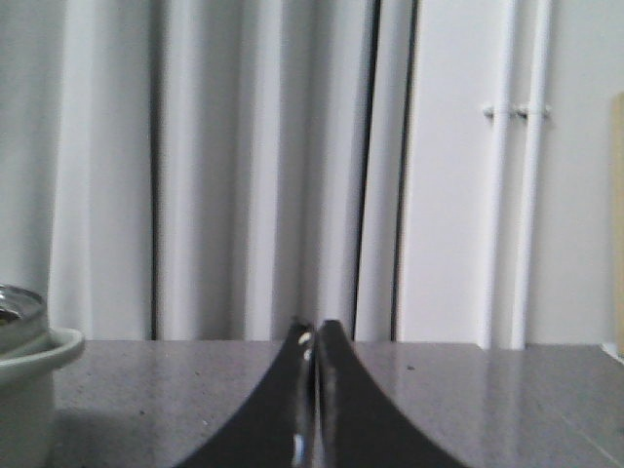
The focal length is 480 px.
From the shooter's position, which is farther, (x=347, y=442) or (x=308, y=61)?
(x=308, y=61)

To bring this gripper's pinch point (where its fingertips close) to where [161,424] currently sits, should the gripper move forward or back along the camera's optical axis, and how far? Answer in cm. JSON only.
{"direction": "forward", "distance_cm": 33.3}

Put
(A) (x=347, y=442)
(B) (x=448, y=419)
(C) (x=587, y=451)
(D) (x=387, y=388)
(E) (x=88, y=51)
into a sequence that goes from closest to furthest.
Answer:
(A) (x=347, y=442) < (C) (x=587, y=451) < (B) (x=448, y=419) < (D) (x=387, y=388) < (E) (x=88, y=51)

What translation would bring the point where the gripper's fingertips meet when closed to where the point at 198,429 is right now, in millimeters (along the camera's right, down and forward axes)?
(-109, 158, 326)

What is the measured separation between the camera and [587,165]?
2.319ft

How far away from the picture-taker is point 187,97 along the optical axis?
68.1 centimetres

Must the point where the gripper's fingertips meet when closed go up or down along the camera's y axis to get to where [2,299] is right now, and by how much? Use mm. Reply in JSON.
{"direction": "down", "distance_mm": 29}

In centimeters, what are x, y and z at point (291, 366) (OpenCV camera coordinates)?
(-0.5, 2.7, 9.0)

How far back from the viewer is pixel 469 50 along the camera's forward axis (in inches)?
27.37

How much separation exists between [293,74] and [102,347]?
1.539ft

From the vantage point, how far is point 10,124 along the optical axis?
690 mm

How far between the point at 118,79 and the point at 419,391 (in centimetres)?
56.3

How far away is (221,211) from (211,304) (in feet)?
0.468

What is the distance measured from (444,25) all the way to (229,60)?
1.041 feet

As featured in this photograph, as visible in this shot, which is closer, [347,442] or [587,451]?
[347,442]

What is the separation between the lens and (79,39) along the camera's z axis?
26.02 inches

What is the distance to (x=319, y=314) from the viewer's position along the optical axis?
2.427 ft

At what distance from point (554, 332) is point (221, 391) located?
19.65 inches

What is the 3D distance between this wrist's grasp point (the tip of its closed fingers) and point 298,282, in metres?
0.625

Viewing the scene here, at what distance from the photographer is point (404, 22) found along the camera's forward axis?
69.6cm

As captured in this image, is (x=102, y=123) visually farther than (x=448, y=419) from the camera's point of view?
Yes

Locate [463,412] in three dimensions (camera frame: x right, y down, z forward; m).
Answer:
(0.151, 0.193, 0.492)

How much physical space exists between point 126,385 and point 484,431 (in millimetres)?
380

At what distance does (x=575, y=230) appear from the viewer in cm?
71.1

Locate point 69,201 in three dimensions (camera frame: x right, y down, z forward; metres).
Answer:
(-0.349, -0.032, 0.682)

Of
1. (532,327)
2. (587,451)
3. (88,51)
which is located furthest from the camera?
(532,327)

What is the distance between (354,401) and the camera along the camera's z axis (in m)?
0.078
